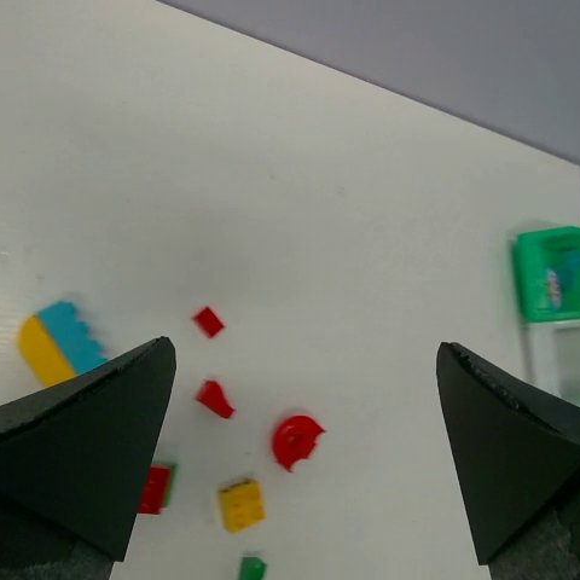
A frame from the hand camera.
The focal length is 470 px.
How far is the yellow brick at pixel (241, 500) from where the fingertips are? Round it.
Answer: approx. 29 centimeters
How far is the small red plastic brick at pixel (206, 319) from where the fingertips are? Round it.
Answer: approx. 27 centimeters
